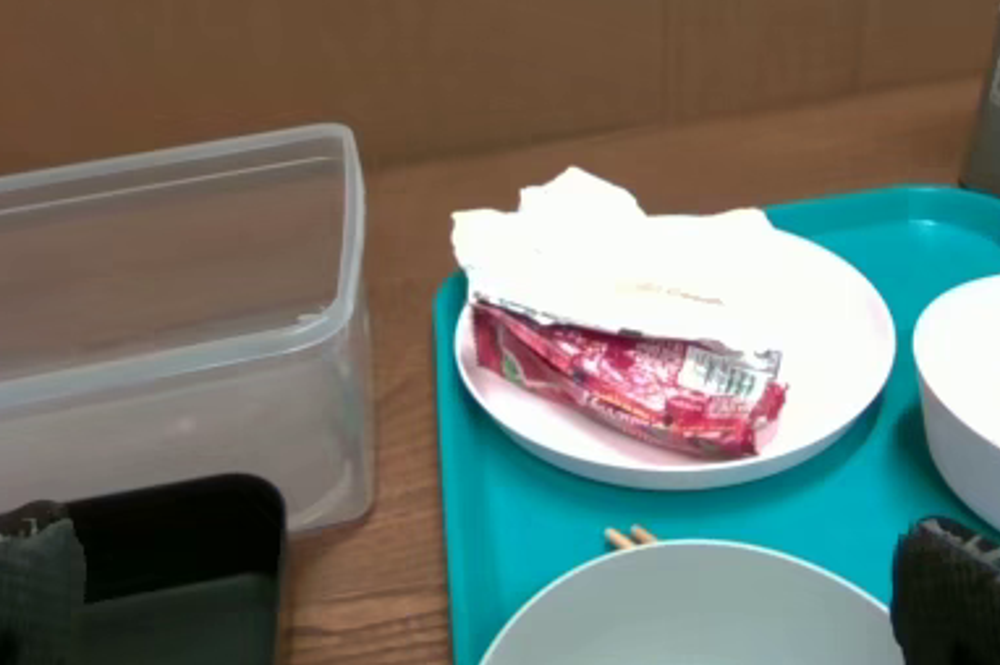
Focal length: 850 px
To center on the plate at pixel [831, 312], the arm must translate right.
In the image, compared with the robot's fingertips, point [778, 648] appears lower.
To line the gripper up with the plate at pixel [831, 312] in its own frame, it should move 152 mm to the right and 122 mm down.
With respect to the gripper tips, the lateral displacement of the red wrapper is 68 mm to the right.
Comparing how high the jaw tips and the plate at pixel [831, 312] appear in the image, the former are lower.
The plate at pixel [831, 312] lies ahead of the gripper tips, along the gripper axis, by 260 mm.
